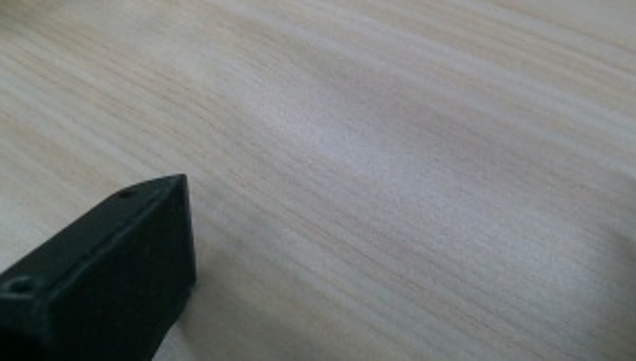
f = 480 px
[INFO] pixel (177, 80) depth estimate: 129mm
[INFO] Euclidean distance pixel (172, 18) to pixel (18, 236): 67mm
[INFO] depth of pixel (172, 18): 137mm
